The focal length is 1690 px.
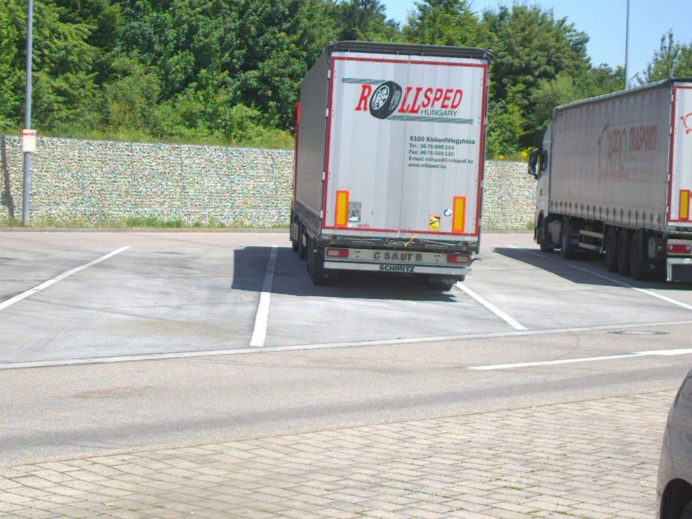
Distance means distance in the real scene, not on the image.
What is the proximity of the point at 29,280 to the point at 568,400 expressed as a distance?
50.0ft

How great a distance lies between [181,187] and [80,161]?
152 inches

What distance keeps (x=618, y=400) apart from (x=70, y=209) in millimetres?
38151

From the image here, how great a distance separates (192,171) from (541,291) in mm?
24459

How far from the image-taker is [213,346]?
61.8 feet

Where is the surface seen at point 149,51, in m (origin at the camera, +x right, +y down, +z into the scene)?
(-6.50, -6.83, 55.72)

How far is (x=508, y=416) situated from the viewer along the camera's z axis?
11435 millimetres

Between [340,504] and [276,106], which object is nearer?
[340,504]

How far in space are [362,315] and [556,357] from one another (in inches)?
231

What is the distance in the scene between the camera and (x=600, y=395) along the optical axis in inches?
552

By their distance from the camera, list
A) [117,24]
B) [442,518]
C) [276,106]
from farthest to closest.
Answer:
[276,106] > [117,24] > [442,518]

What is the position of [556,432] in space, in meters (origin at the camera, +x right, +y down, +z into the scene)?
(1.35, 1.10, 10.89)

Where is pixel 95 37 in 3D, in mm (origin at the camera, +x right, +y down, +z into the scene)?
(-7936, -6967, 53248)

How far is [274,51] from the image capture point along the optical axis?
196 feet

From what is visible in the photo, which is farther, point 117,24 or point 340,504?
point 117,24

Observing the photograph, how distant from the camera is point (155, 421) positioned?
11.9 metres

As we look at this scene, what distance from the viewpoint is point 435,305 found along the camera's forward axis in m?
25.9

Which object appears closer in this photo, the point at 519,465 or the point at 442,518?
the point at 442,518

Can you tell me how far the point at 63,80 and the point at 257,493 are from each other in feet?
148

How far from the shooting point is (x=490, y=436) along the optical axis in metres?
10.5

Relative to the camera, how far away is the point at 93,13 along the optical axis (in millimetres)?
55050

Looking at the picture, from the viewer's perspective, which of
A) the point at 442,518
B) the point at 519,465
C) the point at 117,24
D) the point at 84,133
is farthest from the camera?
the point at 117,24

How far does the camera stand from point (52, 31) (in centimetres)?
5206
